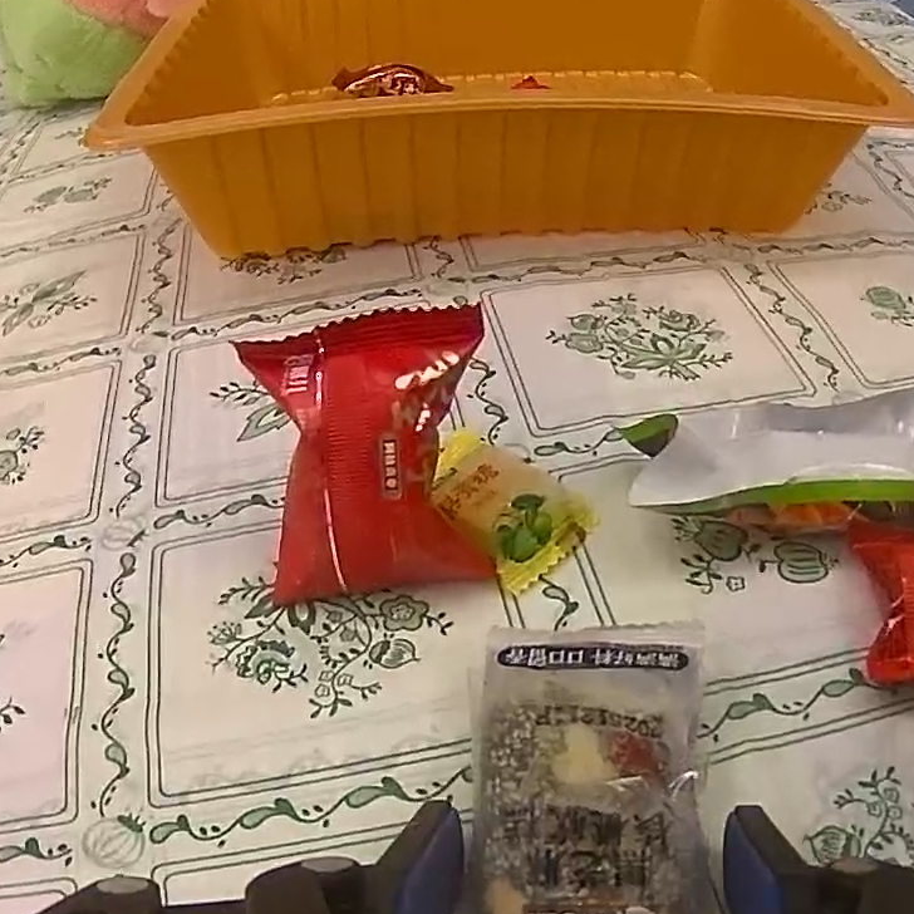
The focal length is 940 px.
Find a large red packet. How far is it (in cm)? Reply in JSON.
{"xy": [363, 471], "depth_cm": 17.7}
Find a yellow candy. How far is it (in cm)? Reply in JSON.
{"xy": [515, 524], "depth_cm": 20.7}
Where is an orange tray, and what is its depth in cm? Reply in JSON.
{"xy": [499, 166], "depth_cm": 27.3}
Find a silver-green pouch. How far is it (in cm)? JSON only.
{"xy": [824, 462], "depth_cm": 20.7}
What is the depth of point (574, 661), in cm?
16.3
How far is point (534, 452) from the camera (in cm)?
23.8
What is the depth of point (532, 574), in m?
0.209
